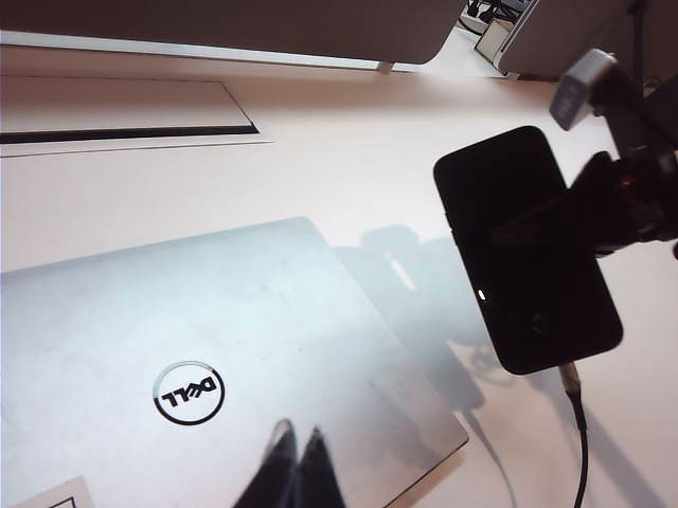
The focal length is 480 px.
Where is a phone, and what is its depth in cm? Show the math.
Position in the image: (545, 301)
Edges: (484, 141), (567, 362)
Span in the image = √((567 − 484)² + (362 − 141)²) = 236 px
Real span ≈ 16.0 cm
Depth = focal length × real span / span in the image = 480 × 16.0 / 236 = 32.5 cm
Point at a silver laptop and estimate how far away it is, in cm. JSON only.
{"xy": [156, 360], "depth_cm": 28.7}
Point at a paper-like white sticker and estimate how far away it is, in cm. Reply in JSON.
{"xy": [78, 492], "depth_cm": 22.8}
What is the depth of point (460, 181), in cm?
34.8
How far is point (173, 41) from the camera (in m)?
0.538
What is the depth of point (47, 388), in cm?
25.3
